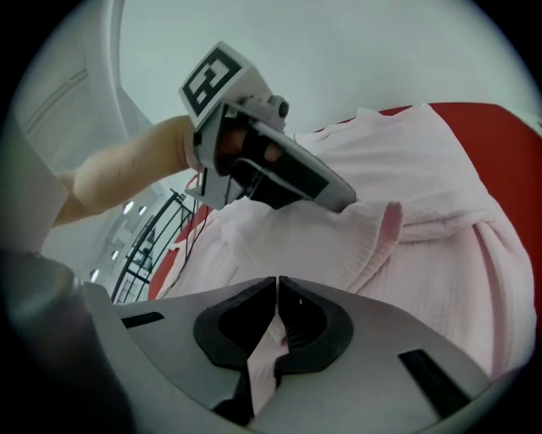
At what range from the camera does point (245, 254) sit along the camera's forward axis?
157 millimetres

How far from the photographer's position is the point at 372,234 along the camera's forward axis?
0.273 feet

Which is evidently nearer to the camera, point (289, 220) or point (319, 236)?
point (319, 236)

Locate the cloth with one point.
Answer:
(267,357)

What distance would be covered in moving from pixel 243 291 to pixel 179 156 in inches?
6.21

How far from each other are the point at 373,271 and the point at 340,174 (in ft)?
0.401

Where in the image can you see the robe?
(424, 245)

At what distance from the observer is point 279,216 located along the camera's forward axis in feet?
0.531

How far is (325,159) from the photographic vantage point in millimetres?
195

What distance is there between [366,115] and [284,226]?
0.292 metres

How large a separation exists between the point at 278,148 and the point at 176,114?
87.3 cm

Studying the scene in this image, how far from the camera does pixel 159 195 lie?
139.52 inches

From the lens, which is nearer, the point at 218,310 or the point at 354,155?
the point at 218,310

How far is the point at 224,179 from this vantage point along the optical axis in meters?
0.124

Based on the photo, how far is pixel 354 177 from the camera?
0.130 meters

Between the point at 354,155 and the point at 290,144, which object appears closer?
the point at 290,144

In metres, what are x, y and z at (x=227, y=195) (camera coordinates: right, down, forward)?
(-0.054, -0.021, 0.133)

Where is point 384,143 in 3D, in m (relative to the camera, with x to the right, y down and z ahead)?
(0.147, -0.097, 0.130)

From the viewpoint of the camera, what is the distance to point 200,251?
247mm
